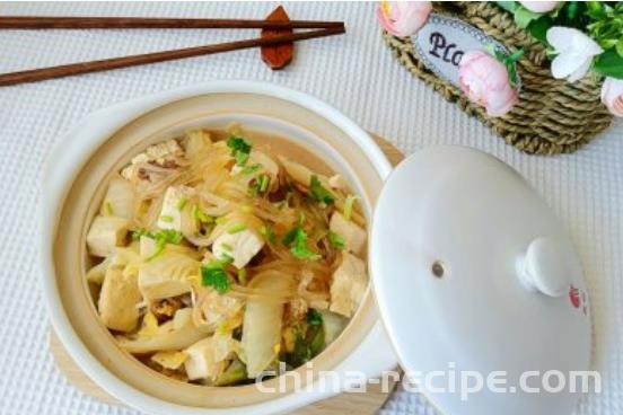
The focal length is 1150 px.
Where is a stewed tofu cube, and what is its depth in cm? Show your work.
Position in the image: (348, 285)
Opposite edges: (342, 315), (353, 255)
Size in the image = sqrt((353 - 342)**2 + (315 - 255)**2) = 61 px
True size ~ 3.8 cm
Distance = focal length * true size / size in the image = 1150 * 3.8 / 61 = 71.6 cm
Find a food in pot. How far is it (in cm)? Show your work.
Position in the image: (226, 257)
Opposite edges: (90, 255), (363, 262)
Size in the image = sqrt((363 - 90)**2 + (262 - 255)**2) = 273 px
True size ~ 17.0 cm
Distance = focal length * true size / size in the image = 1150 * 17.0 / 273 = 71.6 cm
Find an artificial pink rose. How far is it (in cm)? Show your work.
Position in the image: (487, 82)
Opposite edges: (465, 53), (508, 111)
Size in the image = sqrt((508 - 465)**2 + (111 - 53)**2) = 72 px
True size ~ 4.5 cm
Distance = focal length * true size / size in the image = 1150 * 4.5 / 72 = 71.9 cm
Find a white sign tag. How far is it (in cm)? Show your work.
Position in the image: (449, 45)
Opposite edges: (414, 45), (501, 44)
Size in the image = sqrt((501 - 414)**2 + (45 - 44)**2) = 87 px
True size ~ 6.0 cm
Distance = focal length * true size / size in the image = 1150 * 6.0 / 87 = 79.3 cm
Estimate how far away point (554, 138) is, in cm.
81.4
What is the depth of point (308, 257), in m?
0.714
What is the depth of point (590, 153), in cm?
83.9
